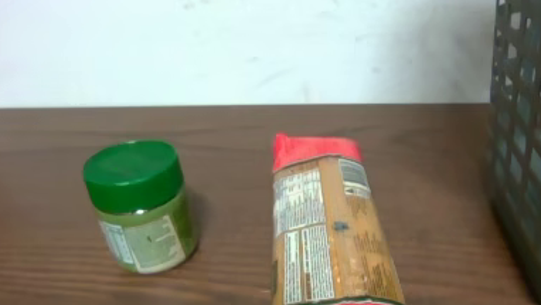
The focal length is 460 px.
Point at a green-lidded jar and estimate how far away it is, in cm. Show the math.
Pixel: (133, 172)
Endpoints: (124, 144), (159, 271)
Size in pixels = √((159 − 124)² + (271 − 144)²) = 132 px
Actual size ≈ 9.9 cm
Depth = focal length × actual size ÷ size in pixels = 460 × 9.9 ÷ 132 = 34.5 cm
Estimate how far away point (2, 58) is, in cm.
59.4
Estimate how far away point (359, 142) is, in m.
0.522
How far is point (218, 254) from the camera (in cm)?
37.2
